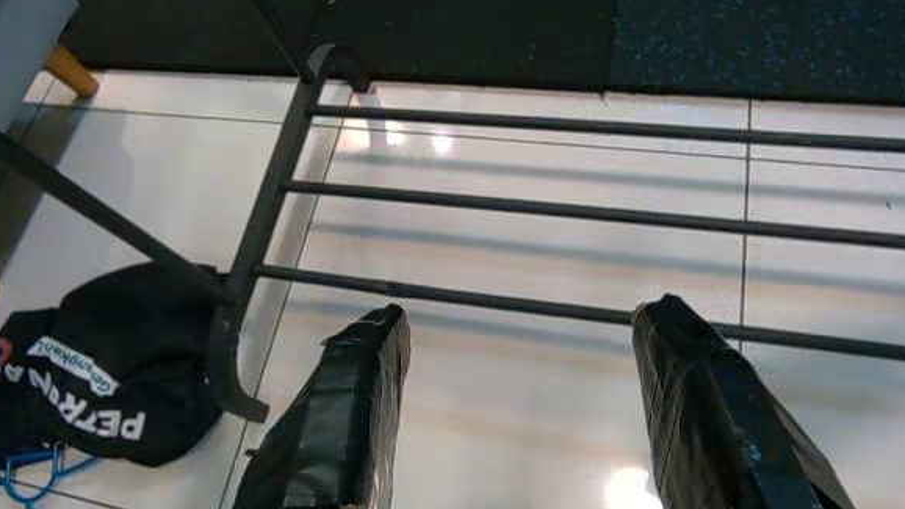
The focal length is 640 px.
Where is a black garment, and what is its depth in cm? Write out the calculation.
Location: (86, 386)
Edges: (89, 280), (92, 455)
Size in the image = sqrt((92 - 89)**2 + (455 - 280)**2) = 175 px
Physical size ~ 21.2 cm
Distance = focal length * physical size / size in the image = 640 * 21.2 / 175 = 77.5 cm
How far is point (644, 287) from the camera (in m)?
0.682
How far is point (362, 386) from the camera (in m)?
0.079
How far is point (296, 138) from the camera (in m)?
0.710
